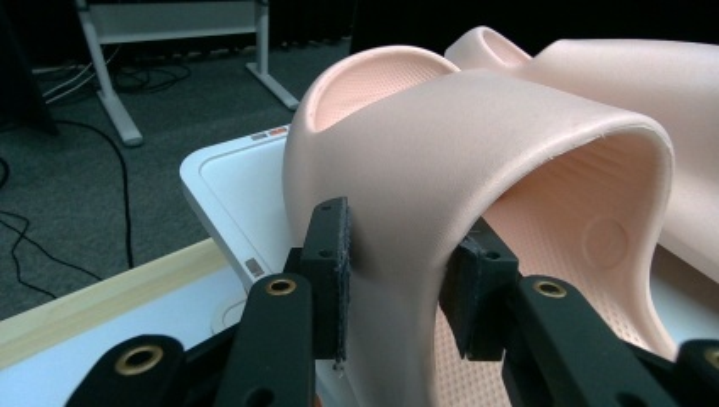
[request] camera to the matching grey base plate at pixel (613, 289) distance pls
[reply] I'd need a view that shows the matching grey base plate, and this one doesn't.
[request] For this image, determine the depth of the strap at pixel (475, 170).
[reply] Roughly 3.3 inches from the viewpoint.
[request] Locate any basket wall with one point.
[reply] No basket wall in view, so I can't say.
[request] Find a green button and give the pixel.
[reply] I don't see any green button in this image.
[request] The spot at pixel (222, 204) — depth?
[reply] I'd say 7.1 inches.
